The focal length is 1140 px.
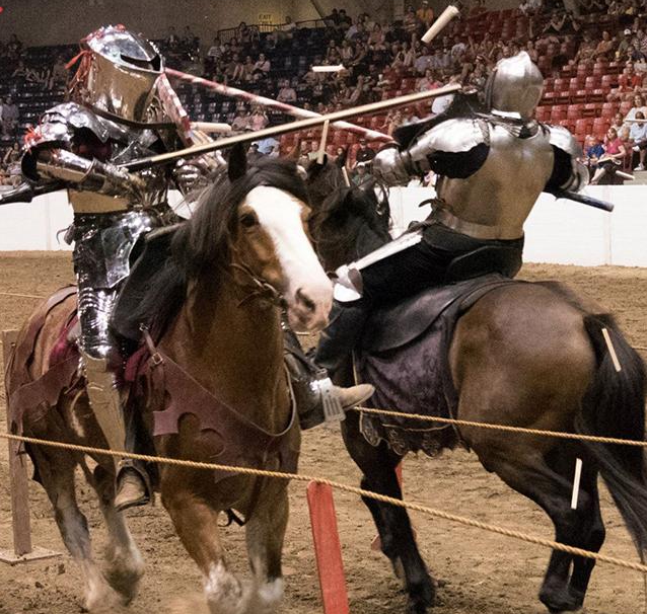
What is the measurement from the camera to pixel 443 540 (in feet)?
18.2

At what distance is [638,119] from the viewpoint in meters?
15.7

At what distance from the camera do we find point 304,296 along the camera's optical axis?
3.22 m

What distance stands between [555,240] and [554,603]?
1000cm

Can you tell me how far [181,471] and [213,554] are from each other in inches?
11.6

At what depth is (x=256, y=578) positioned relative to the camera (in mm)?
3787

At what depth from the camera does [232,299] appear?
12.1 feet

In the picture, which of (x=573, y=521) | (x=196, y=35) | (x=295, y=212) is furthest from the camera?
(x=196, y=35)

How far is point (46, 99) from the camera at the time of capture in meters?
27.7

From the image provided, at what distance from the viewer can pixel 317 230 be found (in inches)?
213

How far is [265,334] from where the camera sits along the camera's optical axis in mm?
3670

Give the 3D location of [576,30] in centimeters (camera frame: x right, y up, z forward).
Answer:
(460, 502, 2089)

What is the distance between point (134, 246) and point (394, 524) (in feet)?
5.24

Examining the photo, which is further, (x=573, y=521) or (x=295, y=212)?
(x=573, y=521)

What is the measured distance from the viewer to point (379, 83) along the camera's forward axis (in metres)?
22.9

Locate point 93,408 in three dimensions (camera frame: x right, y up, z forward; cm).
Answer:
(-83, -37, 412)

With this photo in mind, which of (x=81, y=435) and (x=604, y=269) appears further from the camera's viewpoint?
(x=604, y=269)

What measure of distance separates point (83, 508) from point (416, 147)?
289 centimetres

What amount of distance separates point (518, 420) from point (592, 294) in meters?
7.41

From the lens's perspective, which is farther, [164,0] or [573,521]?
[164,0]

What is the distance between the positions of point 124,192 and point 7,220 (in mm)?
15766

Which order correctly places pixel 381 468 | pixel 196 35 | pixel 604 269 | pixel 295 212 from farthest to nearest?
pixel 196 35 → pixel 604 269 → pixel 381 468 → pixel 295 212

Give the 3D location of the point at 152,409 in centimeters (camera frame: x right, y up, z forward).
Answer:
(-59, -35, 393)
